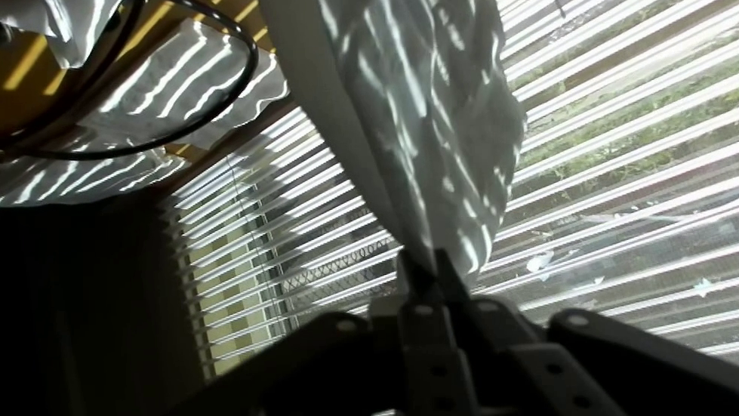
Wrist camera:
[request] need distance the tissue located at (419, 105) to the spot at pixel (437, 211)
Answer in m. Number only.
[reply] 0.031
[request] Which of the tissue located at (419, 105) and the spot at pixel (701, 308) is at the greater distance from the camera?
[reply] spot at pixel (701, 308)
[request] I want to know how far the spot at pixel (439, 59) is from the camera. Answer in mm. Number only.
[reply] 170
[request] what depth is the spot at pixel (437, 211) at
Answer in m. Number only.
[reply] 0.154
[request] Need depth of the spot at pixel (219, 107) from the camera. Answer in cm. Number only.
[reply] 55.9
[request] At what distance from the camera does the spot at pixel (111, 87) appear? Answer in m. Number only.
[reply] 0.469
